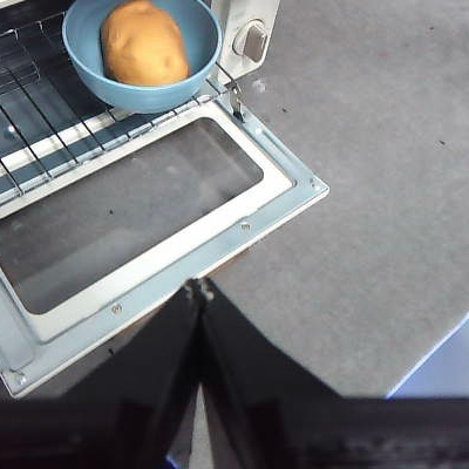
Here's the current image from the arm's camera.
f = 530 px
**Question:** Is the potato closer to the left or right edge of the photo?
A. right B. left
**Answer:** B.

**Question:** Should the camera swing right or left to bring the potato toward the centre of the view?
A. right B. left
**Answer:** B.

